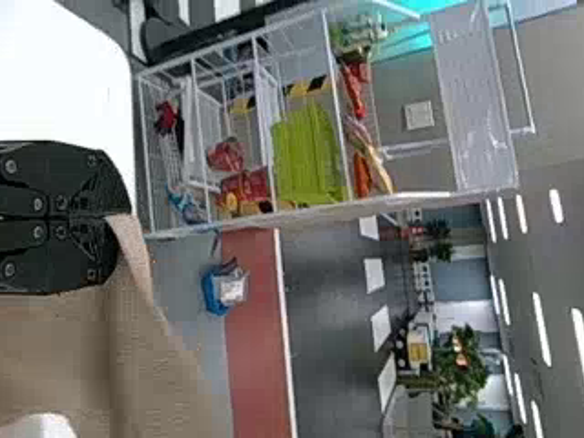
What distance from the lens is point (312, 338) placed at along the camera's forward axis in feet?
11.88

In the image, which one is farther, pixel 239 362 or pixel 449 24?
pixel 239 362

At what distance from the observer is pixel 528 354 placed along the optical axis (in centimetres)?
858.3

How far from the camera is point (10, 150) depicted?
12.3cm

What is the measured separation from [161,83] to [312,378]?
2.75m

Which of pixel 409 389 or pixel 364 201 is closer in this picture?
pixel 364 201

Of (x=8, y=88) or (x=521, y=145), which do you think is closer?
(x=8, y=88)

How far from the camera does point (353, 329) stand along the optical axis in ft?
16.57

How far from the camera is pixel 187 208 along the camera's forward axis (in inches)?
63.30

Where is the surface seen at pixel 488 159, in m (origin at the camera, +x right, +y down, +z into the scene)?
(0.693, -0.211, 1.449)

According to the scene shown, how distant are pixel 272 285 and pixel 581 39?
2.22 m

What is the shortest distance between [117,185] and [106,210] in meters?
0.01

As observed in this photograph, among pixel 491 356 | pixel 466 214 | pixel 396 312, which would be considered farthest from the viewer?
pixel 466 214

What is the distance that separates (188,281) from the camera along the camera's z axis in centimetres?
194.1

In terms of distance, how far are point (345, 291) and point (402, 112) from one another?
10.926 ft

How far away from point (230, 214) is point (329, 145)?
1.560 ft

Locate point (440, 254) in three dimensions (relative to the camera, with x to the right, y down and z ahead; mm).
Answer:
(4224, 1017, 11621)

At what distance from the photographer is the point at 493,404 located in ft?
31.88

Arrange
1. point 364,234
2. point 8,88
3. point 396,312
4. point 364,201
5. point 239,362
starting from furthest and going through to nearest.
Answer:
point 396,312 > point 364,234 > point 239,362 > point 364,201 > point 8,88

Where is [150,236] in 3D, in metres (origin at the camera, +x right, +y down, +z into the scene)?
(-0.599, 0.073, 1.633)

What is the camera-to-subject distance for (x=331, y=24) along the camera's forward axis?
1.46 metres

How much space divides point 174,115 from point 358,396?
4272 millimetres

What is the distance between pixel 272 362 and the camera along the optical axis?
2795mm
